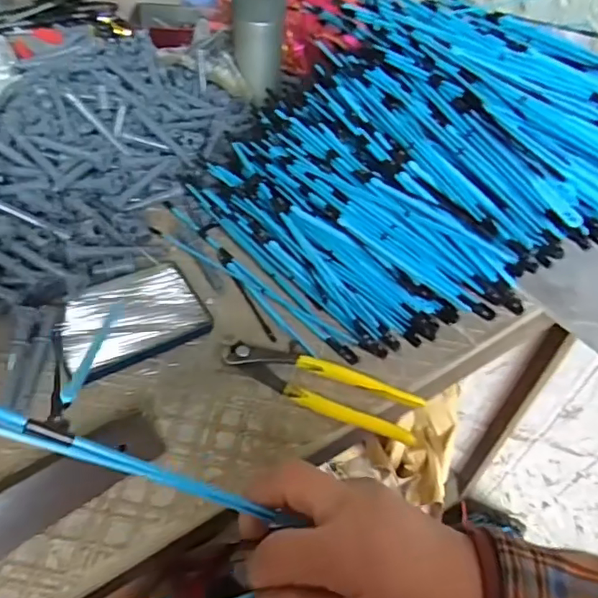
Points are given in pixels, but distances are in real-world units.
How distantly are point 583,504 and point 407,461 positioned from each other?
0.27 meters

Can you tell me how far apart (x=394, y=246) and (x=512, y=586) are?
30.0cm

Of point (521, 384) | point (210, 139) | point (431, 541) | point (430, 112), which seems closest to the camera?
point (431, 541)

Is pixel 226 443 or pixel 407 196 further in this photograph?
pixel 407 196

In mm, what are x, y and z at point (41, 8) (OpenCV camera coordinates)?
(-401, -451, 828)

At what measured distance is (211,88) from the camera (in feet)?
2.31

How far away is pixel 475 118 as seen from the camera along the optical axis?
0.48 m

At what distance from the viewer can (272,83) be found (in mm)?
711

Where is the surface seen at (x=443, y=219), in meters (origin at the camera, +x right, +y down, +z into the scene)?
(0.128, -0.071, 0.474)

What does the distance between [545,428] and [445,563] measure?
0.67 m

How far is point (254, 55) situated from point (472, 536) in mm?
621

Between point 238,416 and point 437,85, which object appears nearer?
point 238,416

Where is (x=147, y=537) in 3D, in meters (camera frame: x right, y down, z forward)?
(-0.100, 0.157, 0.352)

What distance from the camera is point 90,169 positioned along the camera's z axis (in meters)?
0.56

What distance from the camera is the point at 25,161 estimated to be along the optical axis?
1.806 ft

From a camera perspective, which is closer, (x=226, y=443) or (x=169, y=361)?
(x=226, y=443)

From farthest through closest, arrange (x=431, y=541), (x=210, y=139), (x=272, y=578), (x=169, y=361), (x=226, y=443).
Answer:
1. (x=210, y=139)
2. (x=169, y=361)
3. (x=226, y=443)
4. (x=431, y=541)
5. (x=272, y=578)

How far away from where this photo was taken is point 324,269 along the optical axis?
0.51m

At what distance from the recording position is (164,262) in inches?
20.34

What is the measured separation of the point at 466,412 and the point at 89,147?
2.548 feet

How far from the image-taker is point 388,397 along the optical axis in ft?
1.43

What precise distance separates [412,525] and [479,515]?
2.821 ft

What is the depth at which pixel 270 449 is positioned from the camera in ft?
1.30
